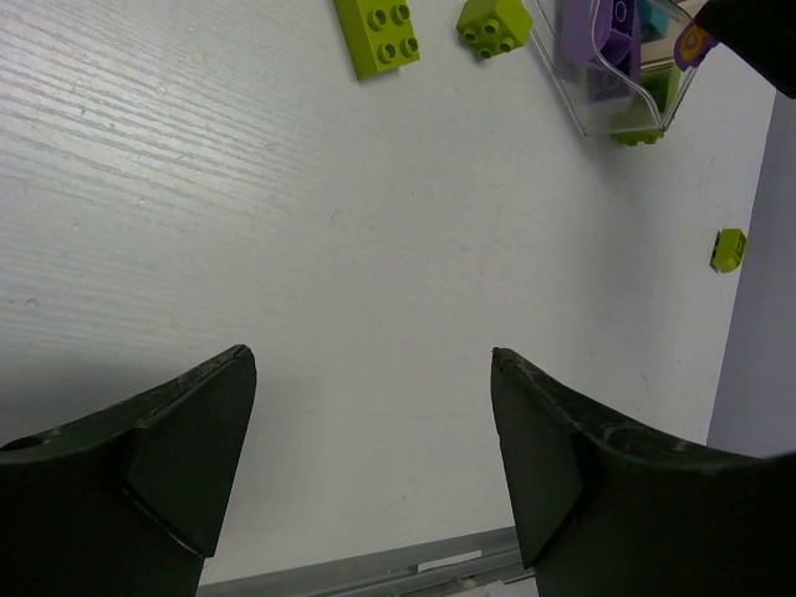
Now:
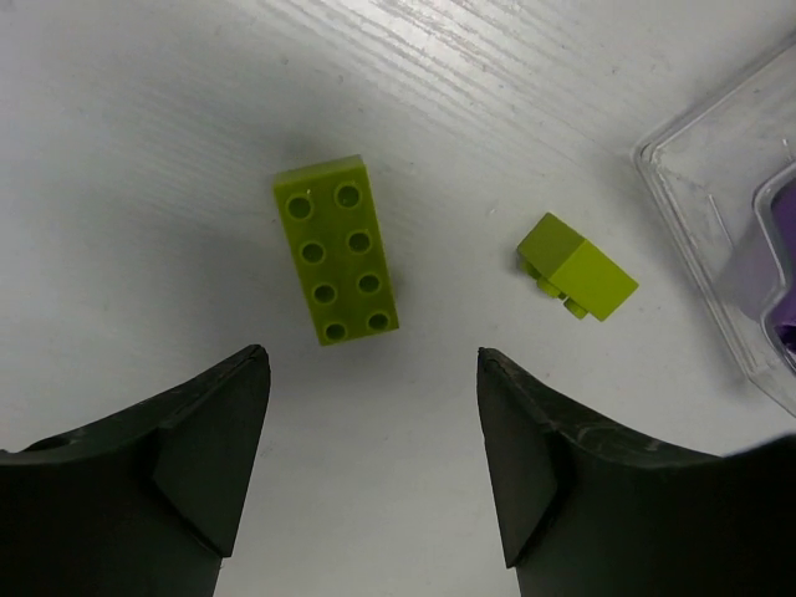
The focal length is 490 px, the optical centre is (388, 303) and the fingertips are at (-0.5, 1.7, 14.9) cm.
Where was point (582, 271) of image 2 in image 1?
[508, 7]
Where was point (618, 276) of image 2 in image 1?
[523, 12]
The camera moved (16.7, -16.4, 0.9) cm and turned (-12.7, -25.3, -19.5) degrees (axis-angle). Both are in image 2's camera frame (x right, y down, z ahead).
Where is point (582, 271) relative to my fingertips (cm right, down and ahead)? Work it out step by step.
In image 1: (508, 7)
Lens distortion: small
Without the rotation = (508, 7) rotated by (12.7, 25.3, 19.5) degrees = (1041, -173)
Shift in x = 1041 - 582 = 459 px
Pixels from centre = 1041 - 388 = 653 px
Depth = (focal length * move right - pixels from centre * move ahead) / shift = (490 * 16.7 - 653 * 0.9) / 459 = (8183 - 587.7) / 459 = 7595.3 / 459 = 16.5 cm
Right of the camera = (x - centre x) * depth / focal length = (582 - 388) * 16.5 / 490 = 6.5 cm
Down from the camera = (y - centre y) * depth / focal length = (271 - 303) * 16.5 / 490 = -1.1 cm
Offset = (right, down, depth) - fingertips = (6.5, -1.1, 16.5) - (-0.5, 1.7, 14.9) = (7.0, -2.8, 1.6) cm
Between the fingers? no
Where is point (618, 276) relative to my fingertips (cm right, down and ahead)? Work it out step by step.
In image 1: (523, 12)
Lens distortion: small
Without the rotation = (523, 12) rotated by (12.7, 25.3, 19.5) degrees = (1069, -163)
Shift in x = 1069 - 618 = 451 px
Pixels from centre = 1069 - 388 = 681 px
Depth = (focal length * move right - pixels from centre * move ahead) / shift = (490 * 16.7 - 681 * 0.9) / 451 = (8183 - 612.9) / 451 = 7570.1 / 451 = 16.8 cm
Right of the camera = (x - centre x) * depth / focal length = (618 - 388) * 16.8 / 490 = 7.9 cm
Down from the camera = (y - centre y) * depth / focal length = (276 - 303) * 16.8 / 490 = -0.9 cm
Offset = (right, down, depth) - fingertips = (7.9, -0.9, 16.8) - (-0.5, 1.7, 14.9) = (8.4, -2.6, 1.9) cm
Between the fingers? no
